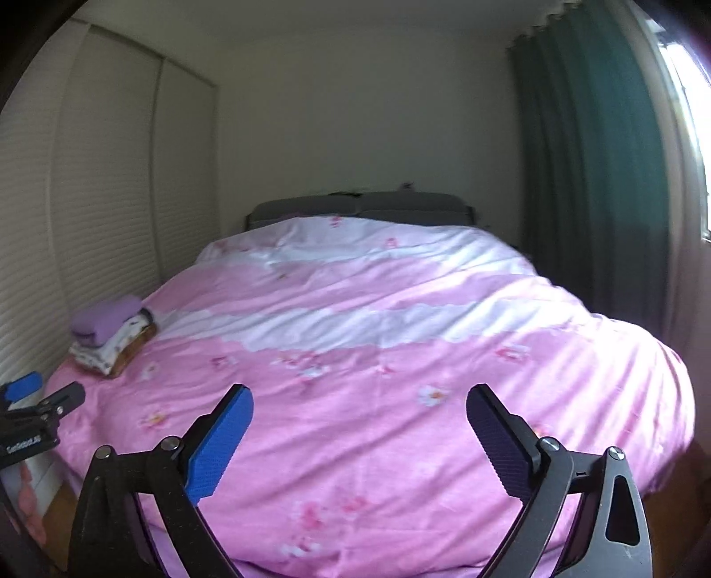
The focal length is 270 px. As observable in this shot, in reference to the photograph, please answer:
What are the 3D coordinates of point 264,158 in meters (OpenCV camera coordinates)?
(-0.866, -1.354, 2.140)

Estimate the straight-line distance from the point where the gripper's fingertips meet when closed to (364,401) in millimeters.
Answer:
328

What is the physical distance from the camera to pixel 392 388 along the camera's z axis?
46.1cm

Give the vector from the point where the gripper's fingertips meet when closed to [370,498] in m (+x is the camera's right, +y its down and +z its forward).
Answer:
(0.013, 0.193, 0.140)

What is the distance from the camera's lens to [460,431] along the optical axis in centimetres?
34.9

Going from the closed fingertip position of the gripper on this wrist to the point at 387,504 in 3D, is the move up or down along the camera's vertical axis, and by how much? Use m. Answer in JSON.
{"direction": "down", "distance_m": 0.197}

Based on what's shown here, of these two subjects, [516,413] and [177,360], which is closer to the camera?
[516,413]

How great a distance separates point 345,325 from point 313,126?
220.0 cm

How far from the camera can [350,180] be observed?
86.97 inches

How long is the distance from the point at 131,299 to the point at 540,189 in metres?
2.595

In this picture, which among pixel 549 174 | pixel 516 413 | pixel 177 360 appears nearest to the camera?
pixel 516 413

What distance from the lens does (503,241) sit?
2292mm

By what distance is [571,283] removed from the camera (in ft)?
5.050

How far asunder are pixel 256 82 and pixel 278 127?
2.023 ft

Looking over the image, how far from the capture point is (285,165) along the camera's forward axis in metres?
2.166

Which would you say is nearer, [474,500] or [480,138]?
[474,500]

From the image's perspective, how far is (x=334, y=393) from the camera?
0.450 metres

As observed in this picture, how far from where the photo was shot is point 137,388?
40.7cm

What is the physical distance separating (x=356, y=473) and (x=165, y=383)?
41.6 centimetres

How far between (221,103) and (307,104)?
0.914m

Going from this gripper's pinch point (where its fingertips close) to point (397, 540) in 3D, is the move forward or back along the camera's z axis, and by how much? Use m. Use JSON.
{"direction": "forward", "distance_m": 0.089}

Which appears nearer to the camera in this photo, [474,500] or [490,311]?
[474,500]

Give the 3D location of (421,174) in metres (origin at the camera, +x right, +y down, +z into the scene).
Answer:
(0.544, -1.152, 2.156)

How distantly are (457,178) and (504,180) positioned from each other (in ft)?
1.565

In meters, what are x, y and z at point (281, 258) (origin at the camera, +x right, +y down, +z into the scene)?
(-0.282, -0.175, 0.964)

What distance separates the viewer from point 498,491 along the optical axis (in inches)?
9.77

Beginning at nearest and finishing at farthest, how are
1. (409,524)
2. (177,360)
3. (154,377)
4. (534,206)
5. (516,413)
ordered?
(409,524), (516,413), (154,377), (177,360), (534,206)
